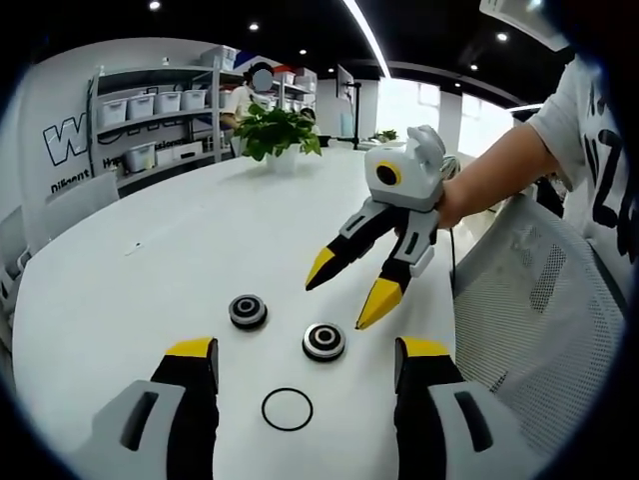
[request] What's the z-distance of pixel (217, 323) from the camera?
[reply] Roughly 22 cm.
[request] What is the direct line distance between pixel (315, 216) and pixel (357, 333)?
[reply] Roughly 31 cm.
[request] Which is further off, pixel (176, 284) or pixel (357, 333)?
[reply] Pixel (176, 284).
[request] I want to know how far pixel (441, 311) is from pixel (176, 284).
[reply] Roughly 38 cm.
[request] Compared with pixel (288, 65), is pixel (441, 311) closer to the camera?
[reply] Yes.
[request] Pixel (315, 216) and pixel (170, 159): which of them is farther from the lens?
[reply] Pixel (170, 159).
